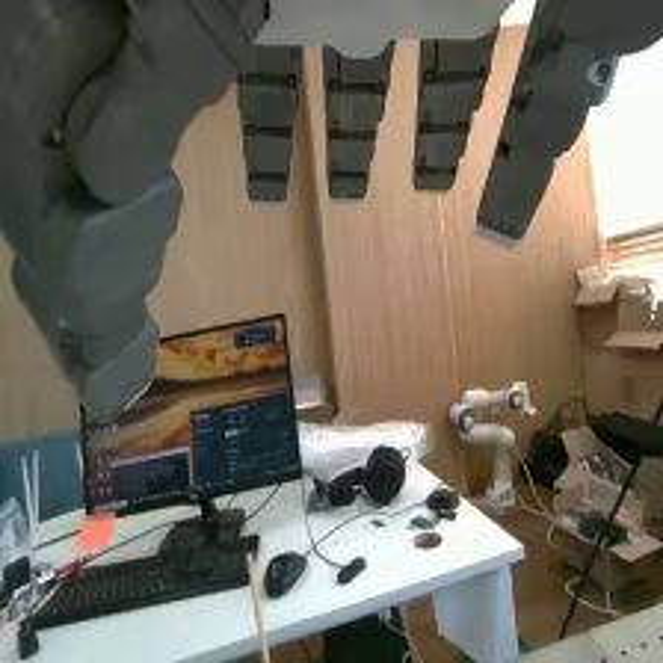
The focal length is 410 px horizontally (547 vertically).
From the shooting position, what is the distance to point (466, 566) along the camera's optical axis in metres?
0.722

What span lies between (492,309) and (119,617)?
258.6 centimetres

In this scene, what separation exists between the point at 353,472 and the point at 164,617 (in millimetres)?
528

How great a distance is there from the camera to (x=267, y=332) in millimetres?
1032

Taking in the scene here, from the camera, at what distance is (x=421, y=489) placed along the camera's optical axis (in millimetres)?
1033

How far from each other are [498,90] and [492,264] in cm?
95.2

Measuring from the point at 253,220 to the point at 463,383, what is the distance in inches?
63.94

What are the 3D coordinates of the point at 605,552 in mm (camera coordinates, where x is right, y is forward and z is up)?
(1158, 1727, -719)

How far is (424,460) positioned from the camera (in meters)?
2.606

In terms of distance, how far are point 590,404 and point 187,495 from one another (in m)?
2.904

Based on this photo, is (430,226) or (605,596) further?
(430,226)

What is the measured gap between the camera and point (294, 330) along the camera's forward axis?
2676 mm

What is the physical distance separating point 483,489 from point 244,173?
89.40 inches

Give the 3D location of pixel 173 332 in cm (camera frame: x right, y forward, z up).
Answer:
(-102.0, 253.9, -1.4)

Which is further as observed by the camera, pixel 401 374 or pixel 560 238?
pixel 560 238

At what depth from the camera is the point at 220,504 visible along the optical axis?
1.157 metres

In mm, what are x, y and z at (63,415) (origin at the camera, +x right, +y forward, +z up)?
(-1640, 2423, -390)

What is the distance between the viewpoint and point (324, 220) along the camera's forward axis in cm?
251.5

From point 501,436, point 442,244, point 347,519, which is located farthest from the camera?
point 442,244

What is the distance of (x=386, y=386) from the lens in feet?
8.409

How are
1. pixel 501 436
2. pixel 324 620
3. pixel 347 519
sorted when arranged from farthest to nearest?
pixel 501 436, pixel 347 519, pixel 324 620

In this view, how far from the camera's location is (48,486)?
209.3 centimetres

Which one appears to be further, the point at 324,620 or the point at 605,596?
the point at 605,596
